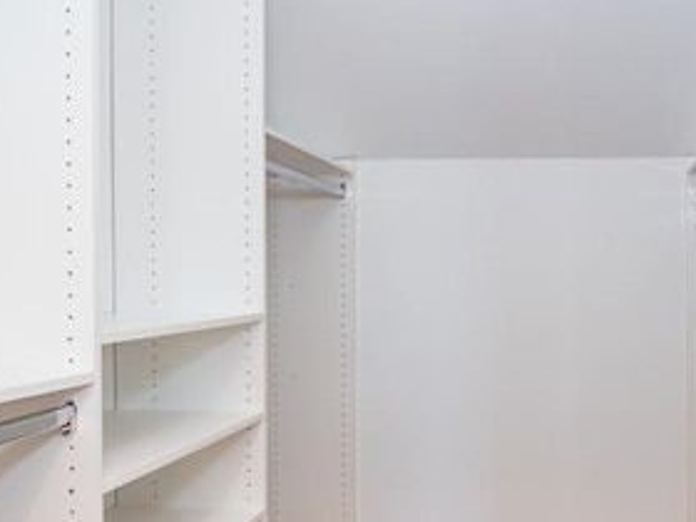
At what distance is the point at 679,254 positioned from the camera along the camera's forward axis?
6.79ft

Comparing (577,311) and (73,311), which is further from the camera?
(577,311)

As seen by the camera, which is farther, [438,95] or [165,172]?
[438,95]

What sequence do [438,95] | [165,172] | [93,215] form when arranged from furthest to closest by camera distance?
[438,95] → [165,172] → [93,215]

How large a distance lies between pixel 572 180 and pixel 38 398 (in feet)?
5.04

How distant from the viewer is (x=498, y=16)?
1875 mm

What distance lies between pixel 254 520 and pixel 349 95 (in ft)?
3.72

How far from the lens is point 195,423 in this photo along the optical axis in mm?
1696

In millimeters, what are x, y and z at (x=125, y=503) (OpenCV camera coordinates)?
(-492, 559, 1901)

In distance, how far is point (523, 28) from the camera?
1.88 m

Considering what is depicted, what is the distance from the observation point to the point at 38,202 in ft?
3.85

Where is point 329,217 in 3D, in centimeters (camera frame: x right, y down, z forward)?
(-4, -14, 237)

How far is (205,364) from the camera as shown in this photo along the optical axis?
1826 millimetres

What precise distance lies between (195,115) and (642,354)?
4.53 feet

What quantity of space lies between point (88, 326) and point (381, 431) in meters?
1.33

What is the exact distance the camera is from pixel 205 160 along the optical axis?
173cm

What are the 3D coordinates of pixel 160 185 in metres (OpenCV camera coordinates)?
(-0.39, -0.17, 1.78)

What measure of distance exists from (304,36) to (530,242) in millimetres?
870

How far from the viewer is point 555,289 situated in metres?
2.20

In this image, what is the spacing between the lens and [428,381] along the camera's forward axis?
230cm

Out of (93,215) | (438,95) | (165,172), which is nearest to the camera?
(93,215)

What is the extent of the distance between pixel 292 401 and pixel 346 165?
736mm

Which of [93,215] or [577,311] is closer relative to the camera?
[93,215]
